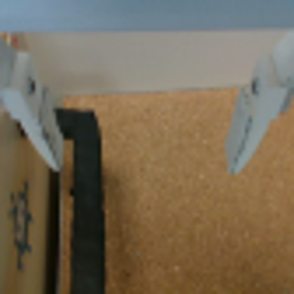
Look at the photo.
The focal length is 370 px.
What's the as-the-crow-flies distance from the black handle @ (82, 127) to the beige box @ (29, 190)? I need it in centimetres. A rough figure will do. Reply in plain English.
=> They're about 10cm apart.
